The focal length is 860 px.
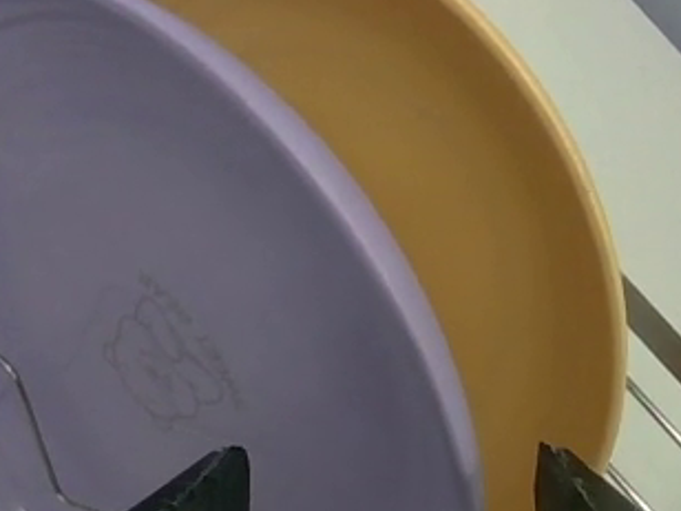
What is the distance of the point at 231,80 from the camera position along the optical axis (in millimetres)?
135

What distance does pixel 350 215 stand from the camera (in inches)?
5.22

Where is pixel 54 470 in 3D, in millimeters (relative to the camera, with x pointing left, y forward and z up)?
(80, 245, -60)

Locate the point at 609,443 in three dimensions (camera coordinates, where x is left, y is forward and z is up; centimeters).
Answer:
(-6.0, 18.6, -4.2)

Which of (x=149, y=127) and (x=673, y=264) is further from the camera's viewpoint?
(x=673, y=264)

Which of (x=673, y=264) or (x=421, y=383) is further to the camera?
(x=673, y=264)

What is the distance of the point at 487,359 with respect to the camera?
201 millimetres

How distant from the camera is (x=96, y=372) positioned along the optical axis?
0.23 m

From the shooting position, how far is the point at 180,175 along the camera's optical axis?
175mm

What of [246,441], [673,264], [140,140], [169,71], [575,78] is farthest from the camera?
[575,78]

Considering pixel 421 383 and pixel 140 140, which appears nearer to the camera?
pixel 421 383

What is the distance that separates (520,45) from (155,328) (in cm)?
39.2

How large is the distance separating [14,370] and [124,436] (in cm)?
3.5

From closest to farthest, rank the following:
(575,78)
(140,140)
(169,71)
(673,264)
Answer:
(169,71), (140,140), (673,264), (575,78)

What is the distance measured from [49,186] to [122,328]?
1.44 inches

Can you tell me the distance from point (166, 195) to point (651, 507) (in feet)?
1.00

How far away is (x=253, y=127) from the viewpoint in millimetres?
138

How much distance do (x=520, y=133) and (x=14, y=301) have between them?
0.14 meters

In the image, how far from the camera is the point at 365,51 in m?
0.20

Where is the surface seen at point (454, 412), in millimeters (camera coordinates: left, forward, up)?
(-18, 136, -25)

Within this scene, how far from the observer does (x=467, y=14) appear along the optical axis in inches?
6.72

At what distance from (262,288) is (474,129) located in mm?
56

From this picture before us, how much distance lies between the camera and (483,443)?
205 mm
